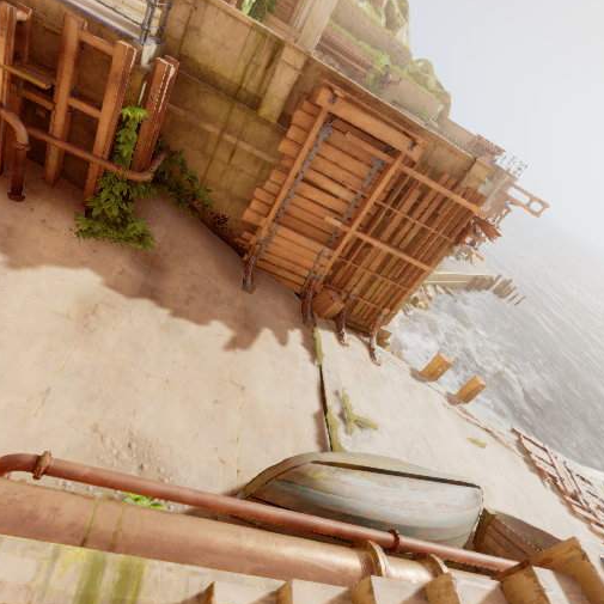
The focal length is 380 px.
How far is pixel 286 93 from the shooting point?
8.41m

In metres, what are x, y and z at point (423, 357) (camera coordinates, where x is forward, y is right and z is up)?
(19.99, 6.17, -2.85)

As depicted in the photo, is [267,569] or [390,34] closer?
[267,569]

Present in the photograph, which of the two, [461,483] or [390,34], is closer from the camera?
[461,483]

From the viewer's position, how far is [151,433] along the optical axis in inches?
204

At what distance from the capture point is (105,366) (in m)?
5.53

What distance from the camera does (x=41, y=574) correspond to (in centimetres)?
216

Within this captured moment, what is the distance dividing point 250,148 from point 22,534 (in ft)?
26.7

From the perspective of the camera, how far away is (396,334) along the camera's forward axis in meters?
19.4

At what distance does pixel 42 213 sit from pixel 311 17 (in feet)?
54.3

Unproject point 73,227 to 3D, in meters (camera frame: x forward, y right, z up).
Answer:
(6.78, -4.20, 1.35)

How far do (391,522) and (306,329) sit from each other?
5.27 m

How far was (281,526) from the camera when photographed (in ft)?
16.0

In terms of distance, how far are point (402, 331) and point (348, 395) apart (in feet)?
38.7

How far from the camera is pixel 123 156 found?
6667 mm

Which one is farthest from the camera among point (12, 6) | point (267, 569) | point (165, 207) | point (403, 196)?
point (403, 196)

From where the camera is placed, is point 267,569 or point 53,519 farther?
point 267,569

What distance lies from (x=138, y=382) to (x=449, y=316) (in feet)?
78.8

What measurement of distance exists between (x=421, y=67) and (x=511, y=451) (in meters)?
34.0

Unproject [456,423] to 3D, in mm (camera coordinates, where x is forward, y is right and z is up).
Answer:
(12029, 4701, -3773)

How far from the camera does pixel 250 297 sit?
9.03m

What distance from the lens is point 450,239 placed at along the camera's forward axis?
10484 mm

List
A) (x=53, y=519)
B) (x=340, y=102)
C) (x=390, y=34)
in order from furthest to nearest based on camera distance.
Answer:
1. (x=390, y=34)
2. (x=340, y=102)
3. (x=53, y=519)
